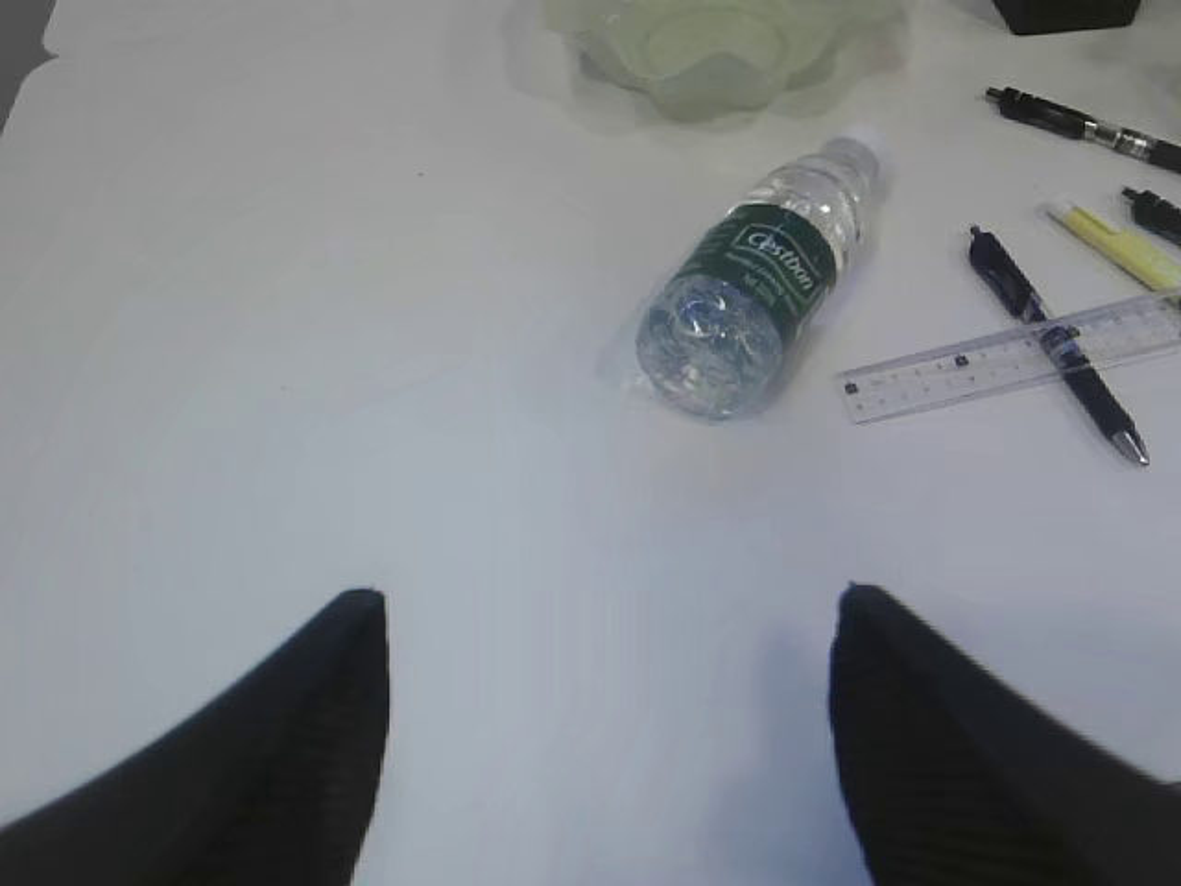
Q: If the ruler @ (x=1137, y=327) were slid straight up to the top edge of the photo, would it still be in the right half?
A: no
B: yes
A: B: yes
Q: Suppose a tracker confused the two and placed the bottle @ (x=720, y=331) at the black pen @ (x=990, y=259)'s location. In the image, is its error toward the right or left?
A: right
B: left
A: A: right
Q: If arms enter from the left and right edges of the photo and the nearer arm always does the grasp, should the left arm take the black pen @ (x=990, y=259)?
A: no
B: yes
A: A: no
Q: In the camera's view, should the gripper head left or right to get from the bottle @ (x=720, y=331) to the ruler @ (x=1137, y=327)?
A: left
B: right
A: B: right
